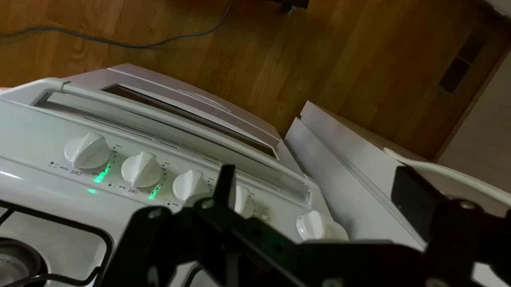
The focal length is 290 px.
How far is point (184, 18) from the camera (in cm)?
113.9
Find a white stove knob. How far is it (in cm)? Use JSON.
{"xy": [86, 150], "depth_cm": 36.0}
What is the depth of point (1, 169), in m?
0.327
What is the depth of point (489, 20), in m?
1.291
